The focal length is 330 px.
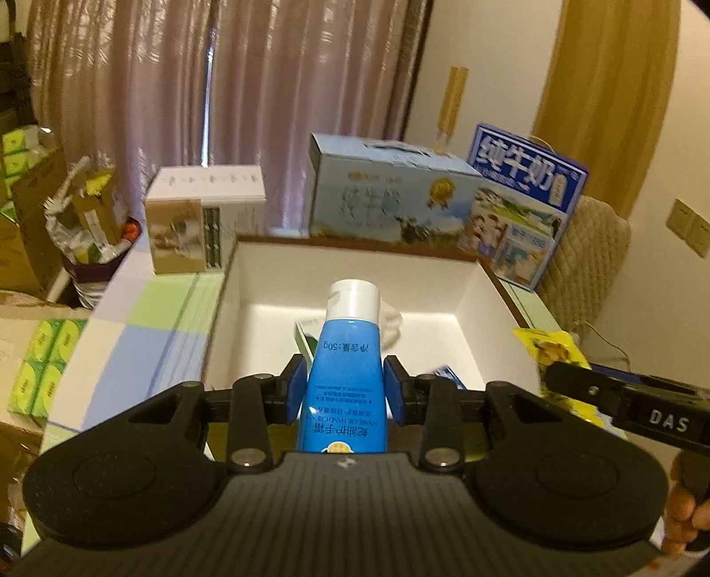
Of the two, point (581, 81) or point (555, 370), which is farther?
point (581, 81)

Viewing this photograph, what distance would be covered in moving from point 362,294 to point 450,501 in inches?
4.76

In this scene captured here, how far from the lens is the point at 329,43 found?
1072mm

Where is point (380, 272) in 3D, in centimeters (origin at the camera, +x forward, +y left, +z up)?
(45.4, -4.4, 1.5)

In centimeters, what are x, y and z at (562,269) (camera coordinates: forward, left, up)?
(72.0, -54.7, 3.6)

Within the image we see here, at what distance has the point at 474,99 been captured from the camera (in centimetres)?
77.1

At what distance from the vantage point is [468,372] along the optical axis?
437 mm

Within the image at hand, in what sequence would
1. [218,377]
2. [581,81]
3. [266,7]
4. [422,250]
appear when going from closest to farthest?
[218,377], [422,250], [581,81], [266,7]

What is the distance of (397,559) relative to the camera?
3.6cm

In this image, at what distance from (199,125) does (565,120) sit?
1.278 m

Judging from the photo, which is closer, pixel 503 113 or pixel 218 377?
pixel 218 377

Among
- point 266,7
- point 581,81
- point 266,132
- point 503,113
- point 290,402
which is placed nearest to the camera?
point 290,402

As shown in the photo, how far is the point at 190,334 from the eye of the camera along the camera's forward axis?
1.317 ft

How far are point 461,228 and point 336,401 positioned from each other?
512 millimetres

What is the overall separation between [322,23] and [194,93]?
0.584 m

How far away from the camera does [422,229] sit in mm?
550

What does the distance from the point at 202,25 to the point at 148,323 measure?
1181mm

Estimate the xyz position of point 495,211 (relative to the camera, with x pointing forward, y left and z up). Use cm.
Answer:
(57.9, -27.9, 13.7)

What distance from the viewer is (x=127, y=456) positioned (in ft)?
0.165

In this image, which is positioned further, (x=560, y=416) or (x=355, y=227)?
(x=355, y=227)

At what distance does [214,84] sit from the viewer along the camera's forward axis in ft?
3.491

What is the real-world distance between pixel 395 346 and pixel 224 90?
1226 mm

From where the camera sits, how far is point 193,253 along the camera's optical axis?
46.8 centimetres
